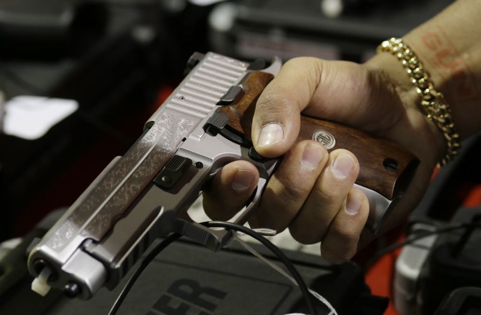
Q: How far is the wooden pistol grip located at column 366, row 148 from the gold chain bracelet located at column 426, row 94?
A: around 9.9 centimetres
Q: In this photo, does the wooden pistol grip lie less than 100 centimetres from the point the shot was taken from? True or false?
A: true
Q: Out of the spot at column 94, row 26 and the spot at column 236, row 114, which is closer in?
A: the spot at column 236, row 114
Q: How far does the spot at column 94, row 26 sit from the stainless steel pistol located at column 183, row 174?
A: around 33.5 centimetres
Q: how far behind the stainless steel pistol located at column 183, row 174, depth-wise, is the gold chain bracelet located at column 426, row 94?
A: around 11.6 centimetres
